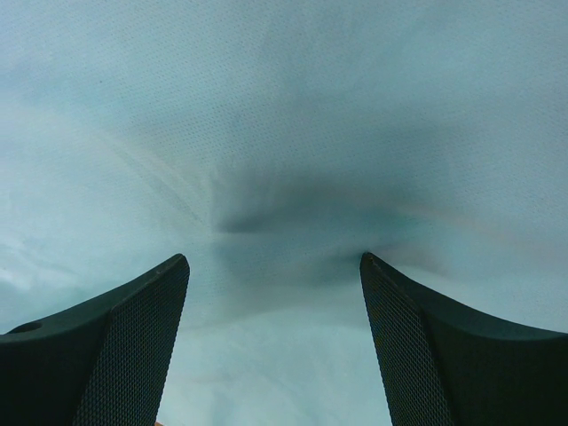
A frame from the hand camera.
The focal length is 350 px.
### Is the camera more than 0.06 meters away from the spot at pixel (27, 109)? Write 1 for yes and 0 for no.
1

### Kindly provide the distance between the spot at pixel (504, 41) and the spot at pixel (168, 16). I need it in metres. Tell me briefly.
Best guess: 0.116 meters.

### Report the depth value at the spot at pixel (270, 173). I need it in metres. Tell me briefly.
Looks like 0.148 meters.

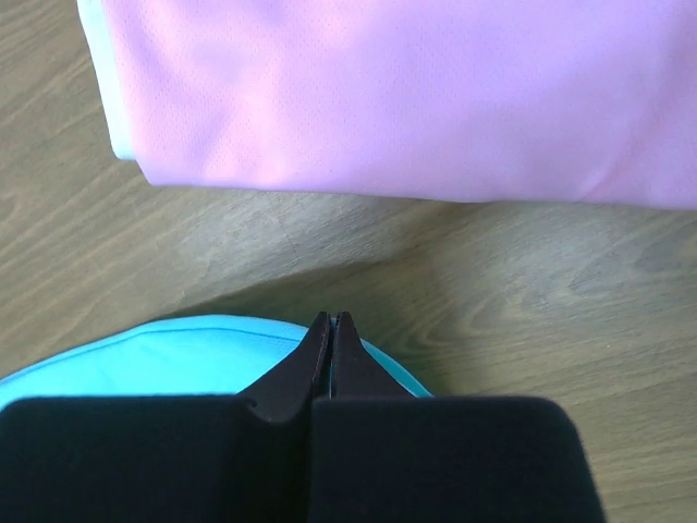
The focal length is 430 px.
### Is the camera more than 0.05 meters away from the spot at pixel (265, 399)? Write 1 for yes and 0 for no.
1

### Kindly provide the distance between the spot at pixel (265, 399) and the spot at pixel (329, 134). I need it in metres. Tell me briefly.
Best guess: 0.091 meters.

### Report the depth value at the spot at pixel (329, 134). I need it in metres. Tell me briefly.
Looks like 0.139 meters.

